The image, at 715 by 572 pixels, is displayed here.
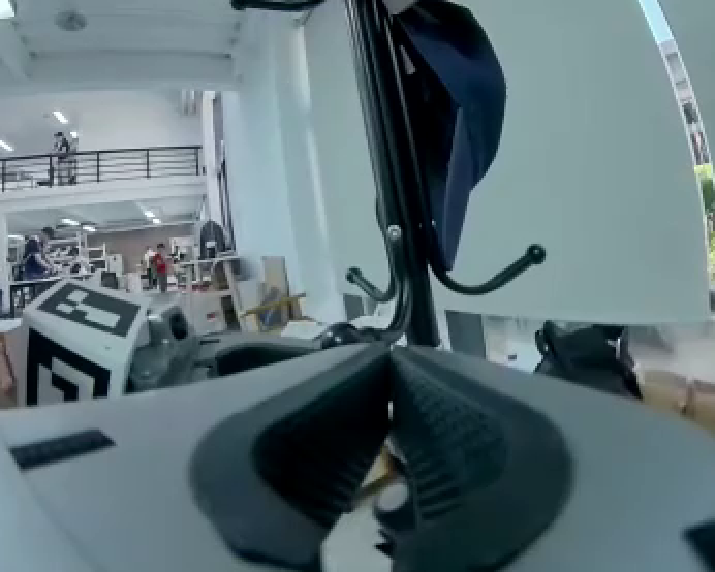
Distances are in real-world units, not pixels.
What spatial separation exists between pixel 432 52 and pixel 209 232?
318.0cm

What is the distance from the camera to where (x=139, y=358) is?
0.17m

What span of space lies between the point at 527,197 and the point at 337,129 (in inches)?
44.92

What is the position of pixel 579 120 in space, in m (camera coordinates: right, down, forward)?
(0.523, -0.364, 0.548)

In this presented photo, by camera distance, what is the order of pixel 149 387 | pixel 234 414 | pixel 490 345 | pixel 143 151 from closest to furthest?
pixel 234 414
pixel 149 387
pixel 490 345
pixel 143 151

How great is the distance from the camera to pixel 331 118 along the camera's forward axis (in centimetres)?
155.8

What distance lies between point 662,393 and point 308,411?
2.750 feet

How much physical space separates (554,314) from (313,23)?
2.06 m

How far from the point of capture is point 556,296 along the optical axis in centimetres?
75.4

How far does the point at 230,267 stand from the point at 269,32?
2089 mm

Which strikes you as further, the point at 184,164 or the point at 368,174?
the point at 184,164

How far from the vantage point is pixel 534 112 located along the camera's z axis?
25.09 inches

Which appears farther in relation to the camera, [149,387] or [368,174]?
[368,174]

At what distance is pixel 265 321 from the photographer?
1.94 meters

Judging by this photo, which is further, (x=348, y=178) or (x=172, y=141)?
(x=172, y=141)

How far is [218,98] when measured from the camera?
2.77 meters

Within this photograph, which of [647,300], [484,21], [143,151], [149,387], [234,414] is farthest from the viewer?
[143,151]

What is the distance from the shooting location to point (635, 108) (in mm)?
433

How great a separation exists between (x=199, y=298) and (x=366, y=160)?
7.128 feet

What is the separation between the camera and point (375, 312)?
1887 mm

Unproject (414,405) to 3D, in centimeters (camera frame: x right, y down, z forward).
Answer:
(1.7, 3.9, 10.1)

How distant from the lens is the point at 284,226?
1.93 m

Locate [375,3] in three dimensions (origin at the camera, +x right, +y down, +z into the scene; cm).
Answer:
(0.9, -26.9, 22.1)
